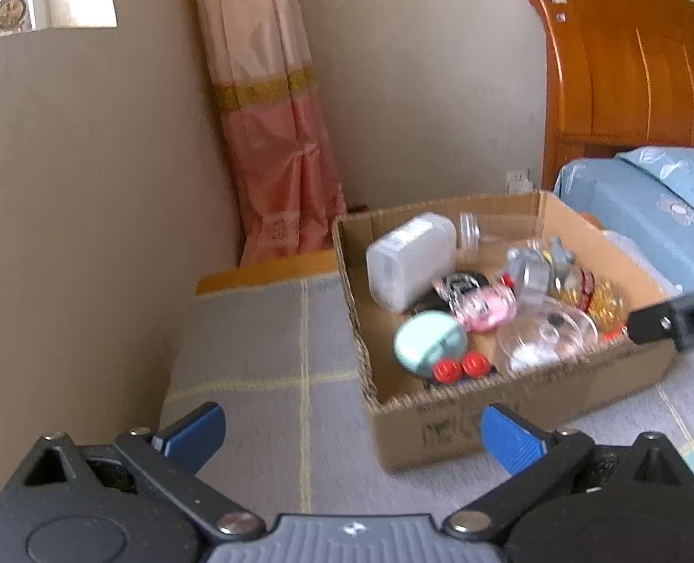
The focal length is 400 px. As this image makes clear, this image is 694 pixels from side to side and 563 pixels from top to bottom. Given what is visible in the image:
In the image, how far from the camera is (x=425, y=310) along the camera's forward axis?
34.2cm

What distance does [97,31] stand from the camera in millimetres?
332

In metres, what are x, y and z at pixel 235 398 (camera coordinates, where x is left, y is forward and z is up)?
(0.095, 0.315, -0.097)

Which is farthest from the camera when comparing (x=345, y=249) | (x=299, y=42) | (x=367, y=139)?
(x=367, y=139)

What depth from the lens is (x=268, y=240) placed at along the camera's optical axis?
2.890 ft

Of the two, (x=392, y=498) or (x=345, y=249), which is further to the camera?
(x=345, y=249)

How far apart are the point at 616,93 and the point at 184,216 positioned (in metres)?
1.207

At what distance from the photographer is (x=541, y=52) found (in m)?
0.996

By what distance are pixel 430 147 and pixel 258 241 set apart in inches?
25.03

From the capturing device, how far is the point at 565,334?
277mm

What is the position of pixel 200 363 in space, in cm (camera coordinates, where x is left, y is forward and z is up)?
(14.0, 35.5, -7.6)

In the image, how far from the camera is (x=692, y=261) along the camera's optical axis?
1.842 feet

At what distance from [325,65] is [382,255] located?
92.4 centimetres

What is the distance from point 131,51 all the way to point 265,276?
1.256ft

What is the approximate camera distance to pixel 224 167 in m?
0.865

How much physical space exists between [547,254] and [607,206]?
26.46 inches

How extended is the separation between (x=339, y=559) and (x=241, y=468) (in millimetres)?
246

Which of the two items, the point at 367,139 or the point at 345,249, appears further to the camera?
the point at 367,139

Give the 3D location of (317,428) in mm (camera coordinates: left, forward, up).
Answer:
(23, 286, -111)

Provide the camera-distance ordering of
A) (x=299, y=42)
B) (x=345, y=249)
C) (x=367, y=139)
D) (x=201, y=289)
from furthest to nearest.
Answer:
(x=367, y=139) → (x=299, y=42) → (x=201, y=289) → (x=345, y=249)

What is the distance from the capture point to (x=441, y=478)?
9.34 inches

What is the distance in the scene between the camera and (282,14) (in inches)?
25.79

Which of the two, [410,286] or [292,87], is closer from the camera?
[410,286]
